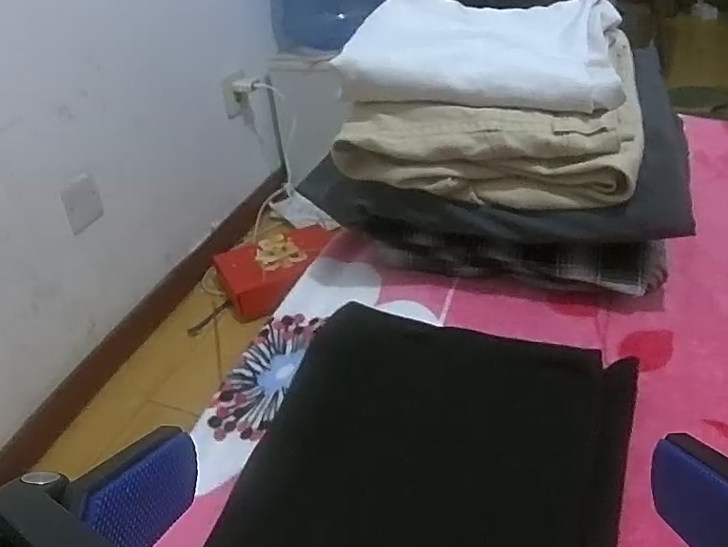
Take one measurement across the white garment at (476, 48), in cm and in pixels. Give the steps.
Physical size: about 20.9 cm
Edges: (346, 44), (608, 54)
Size in the image = sqrt((608 - 346)^2 + (54 - 44)^2) = 262 px
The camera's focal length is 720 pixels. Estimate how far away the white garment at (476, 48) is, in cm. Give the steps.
Distance from the camera = focal length * physical size / size in the image = 720 * 20.9 / 262 = 57.4 cm
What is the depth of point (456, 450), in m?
0.413
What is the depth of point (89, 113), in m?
1.117
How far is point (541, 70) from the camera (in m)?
0.512
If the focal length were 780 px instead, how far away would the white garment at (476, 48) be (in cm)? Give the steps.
Distance from the camera = focal length * physical size / size in the image = 780 * 20.9 / 262 = 62.2 cm
